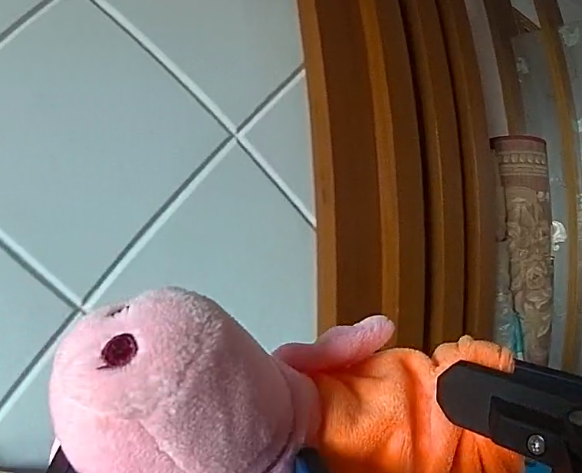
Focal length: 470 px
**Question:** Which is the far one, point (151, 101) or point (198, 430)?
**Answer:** Point (151, 101) is the farther one.

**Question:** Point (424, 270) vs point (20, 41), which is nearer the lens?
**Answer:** It looks like point (20, 41) is nearer.

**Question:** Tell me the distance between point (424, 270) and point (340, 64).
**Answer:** Best guess: 0.427 m.

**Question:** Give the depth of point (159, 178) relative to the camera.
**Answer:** It's about 0.782 m away.

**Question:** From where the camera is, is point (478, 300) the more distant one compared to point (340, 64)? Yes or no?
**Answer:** Yes

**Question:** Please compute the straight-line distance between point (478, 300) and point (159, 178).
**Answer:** Roughly 0.743 m.

